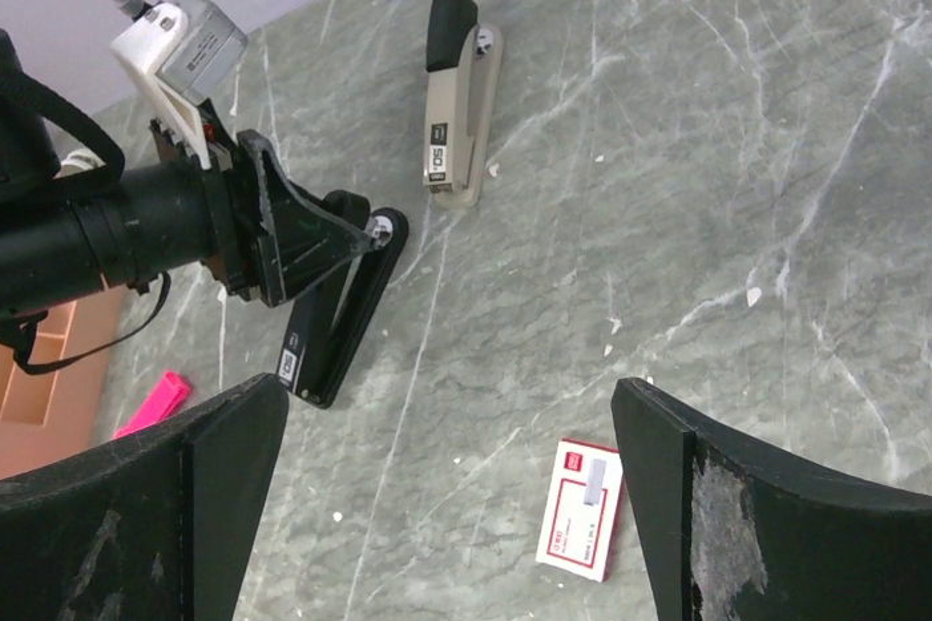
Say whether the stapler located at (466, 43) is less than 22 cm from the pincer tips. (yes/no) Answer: no
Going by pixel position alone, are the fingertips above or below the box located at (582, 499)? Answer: The fingertips appear above the box located at (582, 499) in the 2D image.
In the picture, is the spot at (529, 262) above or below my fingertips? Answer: In the picture, the spot at (529, 262) is above the fingertips.
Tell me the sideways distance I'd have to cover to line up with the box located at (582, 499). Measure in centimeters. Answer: The side offset from the fingertips to the box located at (582, 499) works out to 6.8 cm to the right.
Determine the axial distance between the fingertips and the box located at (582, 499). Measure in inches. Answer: Projected onto the approach axis, the distance from the fingertips to the box located at (582, 499) comes to 1.9 in.
